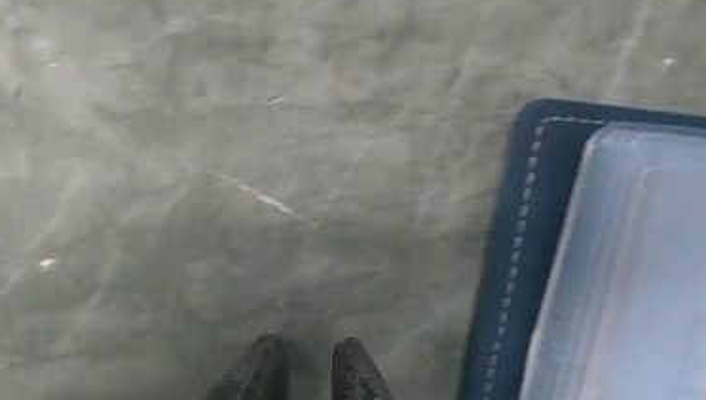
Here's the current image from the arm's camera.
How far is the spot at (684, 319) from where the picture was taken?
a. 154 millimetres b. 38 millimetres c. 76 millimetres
a
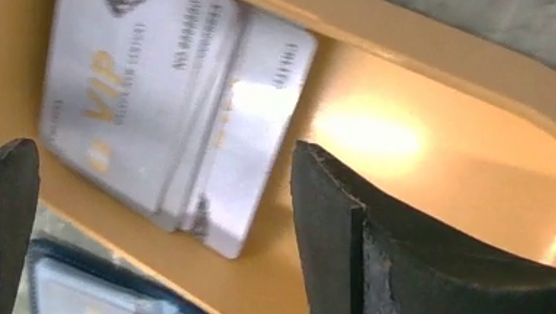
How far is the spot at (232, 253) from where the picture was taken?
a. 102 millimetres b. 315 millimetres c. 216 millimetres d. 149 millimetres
c
